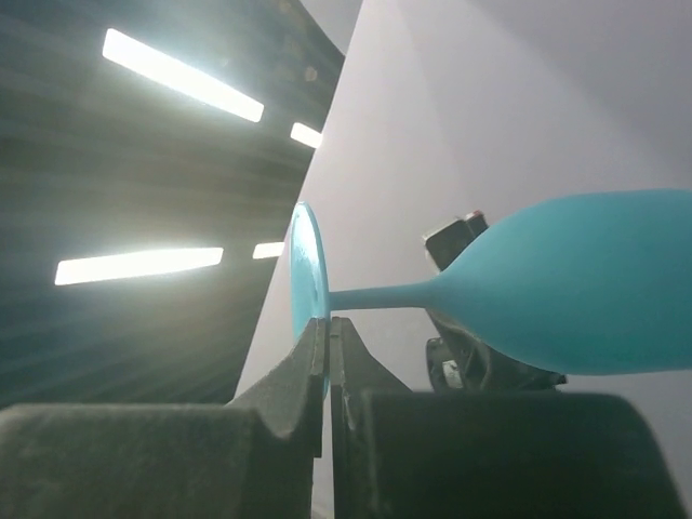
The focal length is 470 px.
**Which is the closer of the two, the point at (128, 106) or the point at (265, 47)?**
the point at (128, 106)

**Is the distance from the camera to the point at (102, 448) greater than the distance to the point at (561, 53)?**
no

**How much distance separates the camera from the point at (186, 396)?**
3.12 metres

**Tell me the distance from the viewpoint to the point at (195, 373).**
3.11 metres

